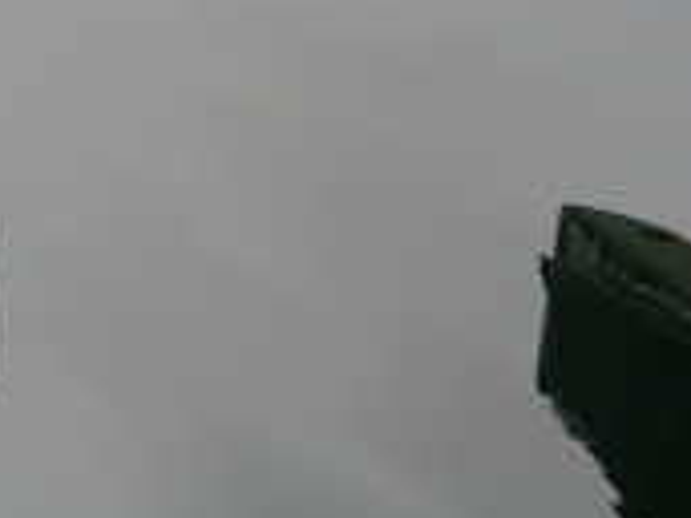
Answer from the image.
<question>For this image, determine the depth of the surface at (x=276, y=511). (Unit: centimeters) Digits only.</question>
<answer>17.0</answer>
<question>What is the depth value of the surface at (x=216, y=135) in centimeters? Digits only.</question>
<answer>21.0</answer>
<question>nearer the camera? the surface at (x=664, y=333) or the surface at (x=369, y=115)</question>
<answer>surface at (x=664, y=333)</answer>
<question>Please compare the surface at (x=42, y=277) and the surface at (x=393, y=26) and say which is nearer to the camera.</question>
<answer>surface at (x=42, y=277)</answer>
<question>Can you estimate how far the surface at (x=393, y=26) is from the surface at (x=462, y=127) in centimeters? Digits only.</question>
<answer>3.5</answer>
<question>Along the viewing direction, how far away is the surface at (x=462, y=127) in centimeters? Digits only.</question>
<answer>20.8</answer>
